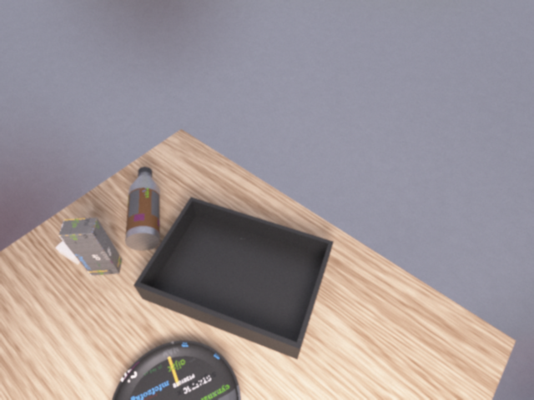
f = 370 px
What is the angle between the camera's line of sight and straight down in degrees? 38
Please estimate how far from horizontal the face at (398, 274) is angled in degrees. 0
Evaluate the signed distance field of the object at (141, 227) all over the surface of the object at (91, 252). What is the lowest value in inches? 0.7
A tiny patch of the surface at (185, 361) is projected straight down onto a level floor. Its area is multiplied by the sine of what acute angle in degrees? 90
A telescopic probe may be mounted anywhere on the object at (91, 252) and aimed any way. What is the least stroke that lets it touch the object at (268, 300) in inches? 2.6
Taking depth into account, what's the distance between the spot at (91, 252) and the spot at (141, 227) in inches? 3.8
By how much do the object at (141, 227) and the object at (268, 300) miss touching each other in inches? 0.8
